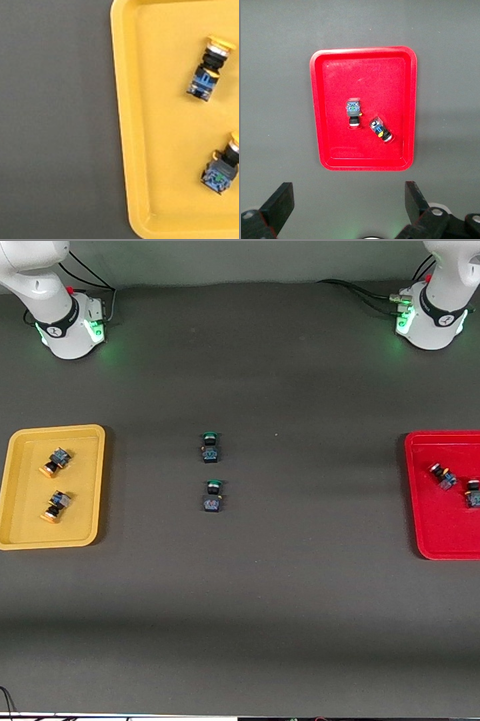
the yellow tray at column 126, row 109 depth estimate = 0.576 m
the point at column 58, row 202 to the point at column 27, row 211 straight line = 0.047 m
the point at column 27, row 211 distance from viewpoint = 0.666 m
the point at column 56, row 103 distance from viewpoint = 0.624 m
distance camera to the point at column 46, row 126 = 0.634 m
